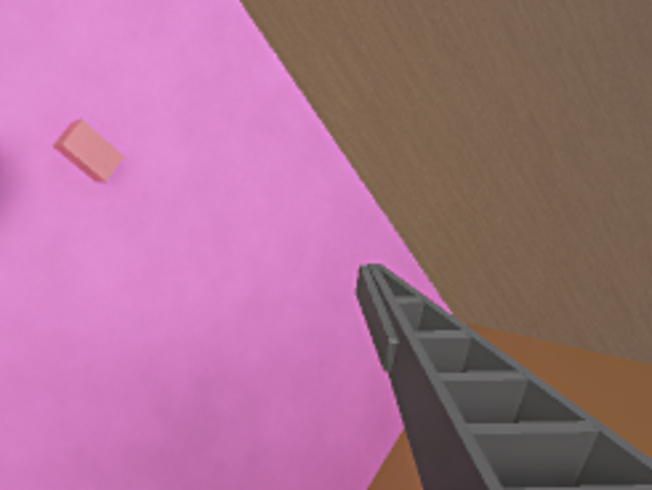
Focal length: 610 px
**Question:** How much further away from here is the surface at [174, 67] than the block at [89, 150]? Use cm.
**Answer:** 7.6

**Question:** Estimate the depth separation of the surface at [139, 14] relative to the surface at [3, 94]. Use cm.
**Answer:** 7.4

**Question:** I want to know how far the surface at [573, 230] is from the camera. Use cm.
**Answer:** 231.9

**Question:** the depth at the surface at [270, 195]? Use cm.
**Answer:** 64.6

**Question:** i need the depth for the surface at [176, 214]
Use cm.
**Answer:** 57.3

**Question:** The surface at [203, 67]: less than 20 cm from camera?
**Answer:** nope

